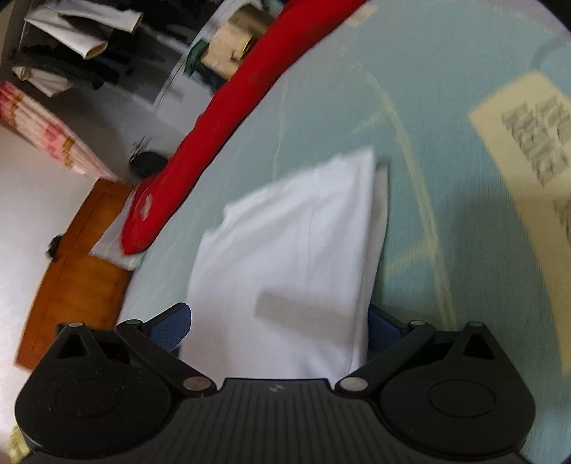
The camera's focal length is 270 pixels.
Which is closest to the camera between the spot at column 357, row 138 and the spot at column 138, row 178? the spot at column 357, row 138
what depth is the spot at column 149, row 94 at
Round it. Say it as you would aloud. two hundred twenty centimetres
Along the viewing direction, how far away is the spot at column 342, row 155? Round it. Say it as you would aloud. twenty-two centimetres
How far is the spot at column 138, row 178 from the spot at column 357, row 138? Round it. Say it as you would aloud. two hundred twelve centimetres
